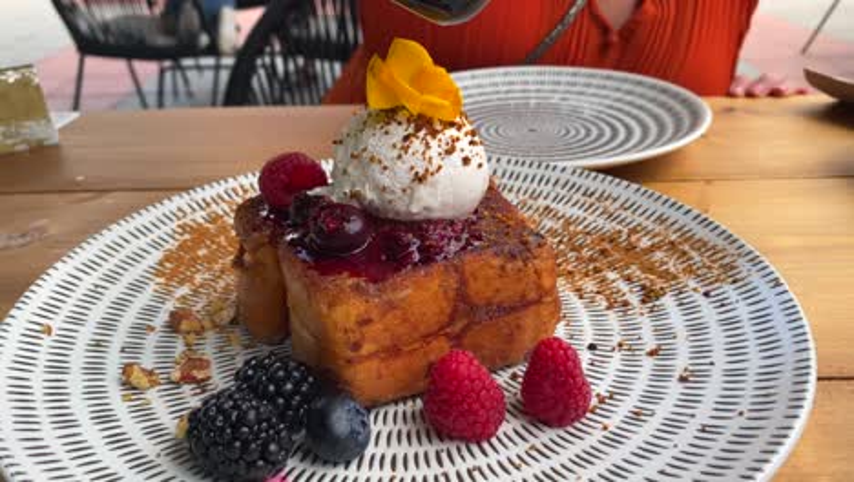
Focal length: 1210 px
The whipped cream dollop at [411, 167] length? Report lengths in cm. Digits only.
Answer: 4.7
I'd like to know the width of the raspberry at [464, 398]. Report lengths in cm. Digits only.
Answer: 2.2
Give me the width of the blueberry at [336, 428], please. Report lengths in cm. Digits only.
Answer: 1.8
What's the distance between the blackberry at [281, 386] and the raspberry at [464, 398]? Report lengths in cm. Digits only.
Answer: 5.1
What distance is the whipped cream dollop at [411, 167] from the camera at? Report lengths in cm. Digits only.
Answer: 37.1
